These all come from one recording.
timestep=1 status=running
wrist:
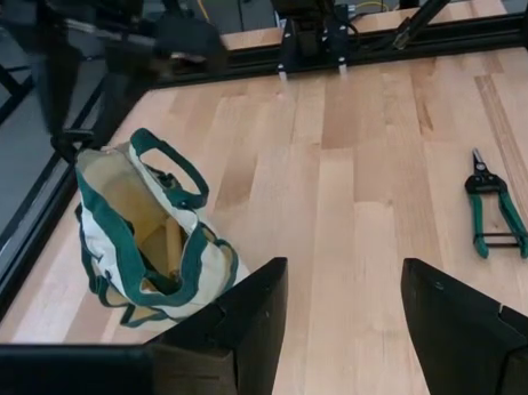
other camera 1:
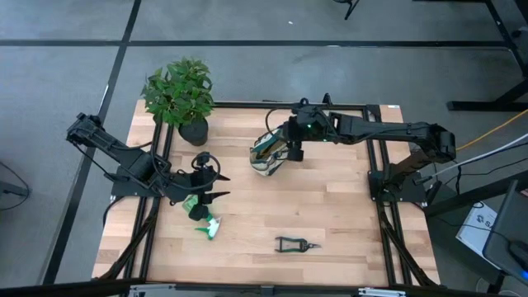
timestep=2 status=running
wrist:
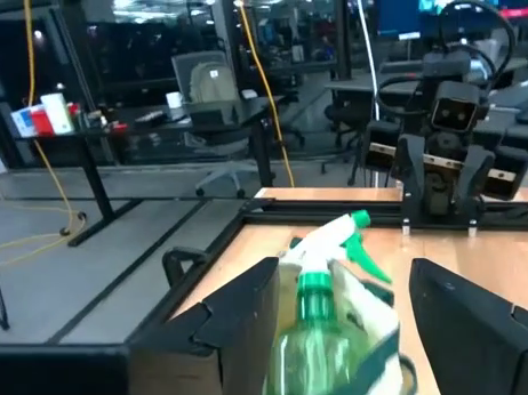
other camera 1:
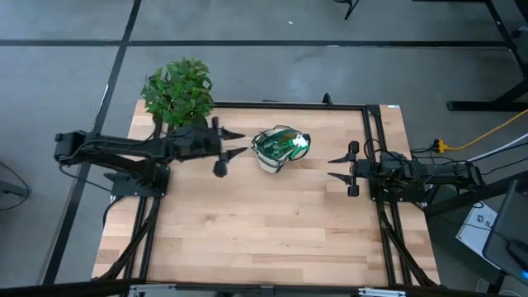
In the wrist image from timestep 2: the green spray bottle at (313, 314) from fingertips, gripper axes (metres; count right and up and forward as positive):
-0.007, -0.115, 0.139
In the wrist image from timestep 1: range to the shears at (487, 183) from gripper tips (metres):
0.392
